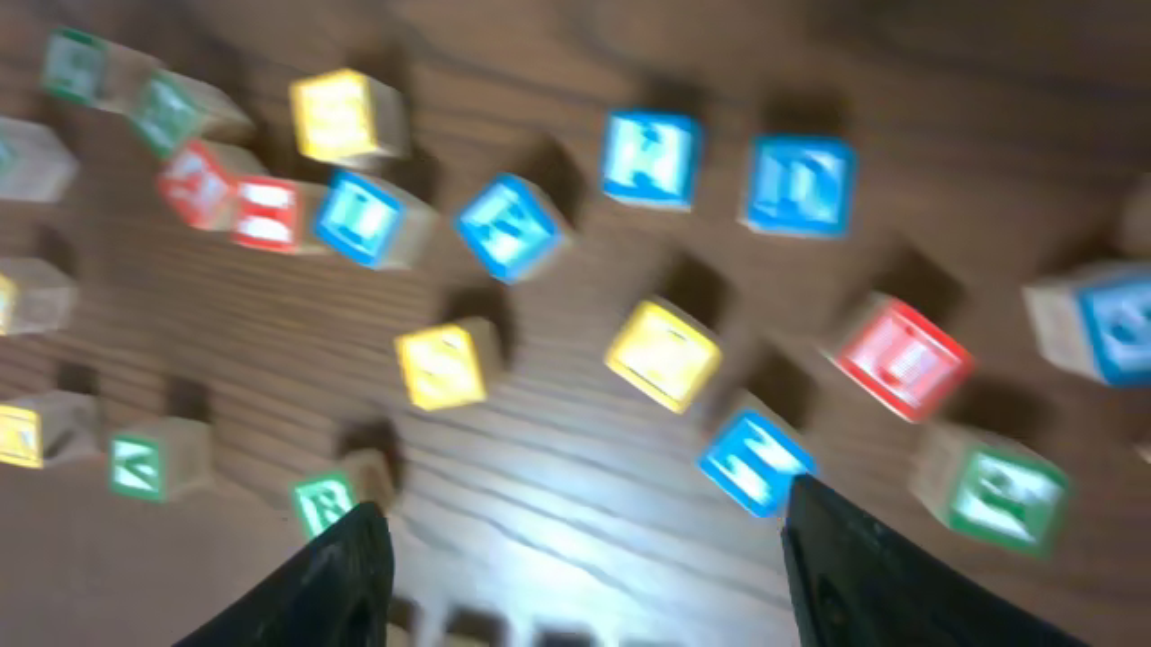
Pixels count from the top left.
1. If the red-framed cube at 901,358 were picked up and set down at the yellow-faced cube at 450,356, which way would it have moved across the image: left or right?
Left.
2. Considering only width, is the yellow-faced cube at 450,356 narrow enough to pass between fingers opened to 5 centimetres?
Yes.
